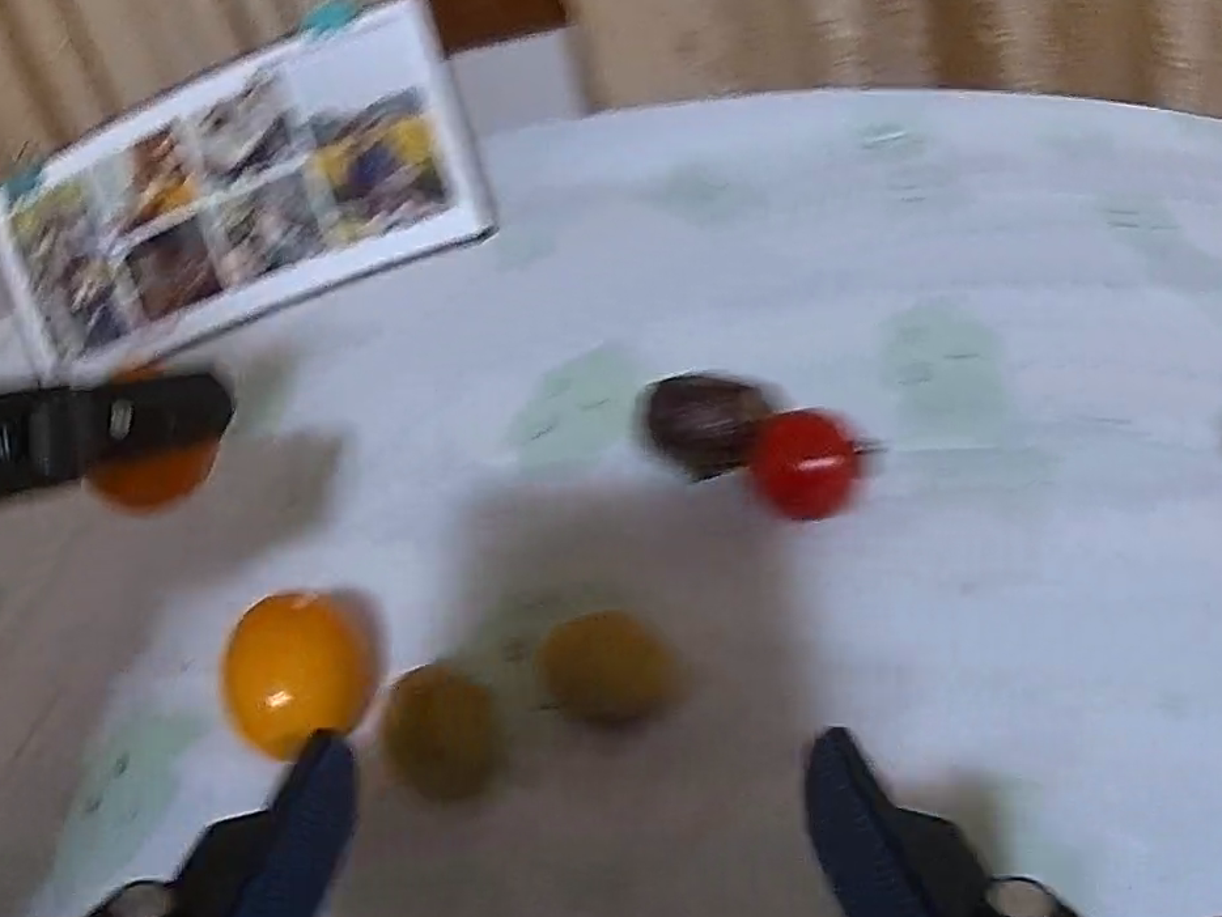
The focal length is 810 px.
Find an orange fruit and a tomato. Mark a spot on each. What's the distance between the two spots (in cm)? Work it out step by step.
Orange fruit: at (295, 670), depth ≈ 17.3 cm
Tomato: at (803, 457), depth ≈ 19.4 cm
Gap in the image plane ≈ 13.0 cm
Depth gap = 19.4 - 17.3 = 2.1 cm
Straight-line distance = sqrt(gap in the image plane^2 + depth gap^2) = sqrt(13.0^2 + 2.1^2) = 13.2 cm
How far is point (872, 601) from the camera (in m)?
0.18
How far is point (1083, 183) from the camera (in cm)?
30.7
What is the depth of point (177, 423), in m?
0.16
